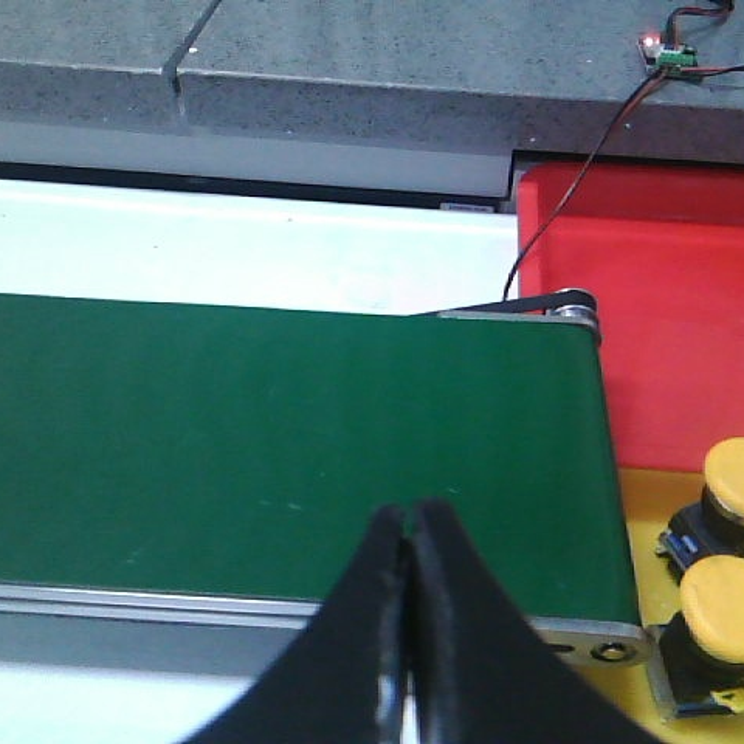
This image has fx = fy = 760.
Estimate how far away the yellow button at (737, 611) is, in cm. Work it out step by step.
Real size: about 3.6 cm
Edges: (737, 557), (737, 662)
Size in the image = 662 - 557 = 105 px
Depth = focal length * real size / size in the image = 760 * 3.6 / 105 = 26.1 cm
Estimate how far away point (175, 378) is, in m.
0.34
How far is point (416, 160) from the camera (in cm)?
53.1
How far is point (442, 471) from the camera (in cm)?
30.9
